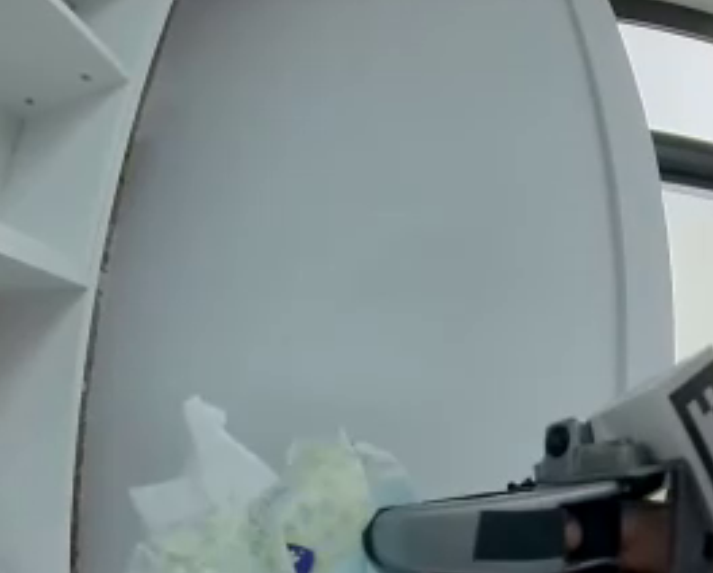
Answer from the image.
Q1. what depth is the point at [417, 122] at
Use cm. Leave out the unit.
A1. 85.4

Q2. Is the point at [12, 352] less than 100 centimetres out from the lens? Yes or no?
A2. Yes.

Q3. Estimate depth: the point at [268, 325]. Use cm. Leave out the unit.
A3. 75.9

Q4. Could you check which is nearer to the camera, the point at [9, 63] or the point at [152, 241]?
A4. point at [9, 63]

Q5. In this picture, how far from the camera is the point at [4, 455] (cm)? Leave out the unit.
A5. 41.5

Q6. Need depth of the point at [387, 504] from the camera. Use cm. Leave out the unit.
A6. 15.4

